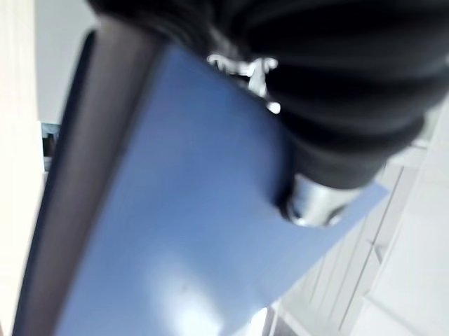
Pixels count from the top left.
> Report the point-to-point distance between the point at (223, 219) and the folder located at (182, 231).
0.8 in
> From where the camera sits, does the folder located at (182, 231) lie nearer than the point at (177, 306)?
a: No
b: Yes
b
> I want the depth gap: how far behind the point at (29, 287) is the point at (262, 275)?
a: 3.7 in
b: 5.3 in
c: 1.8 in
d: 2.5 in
d
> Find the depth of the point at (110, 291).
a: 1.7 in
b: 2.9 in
b
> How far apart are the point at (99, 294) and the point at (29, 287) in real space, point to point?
0.8 in
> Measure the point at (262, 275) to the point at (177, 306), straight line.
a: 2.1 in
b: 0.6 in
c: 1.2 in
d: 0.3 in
a
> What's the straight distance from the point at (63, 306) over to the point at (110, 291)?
0.6 in
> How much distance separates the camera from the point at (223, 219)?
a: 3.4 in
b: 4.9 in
a
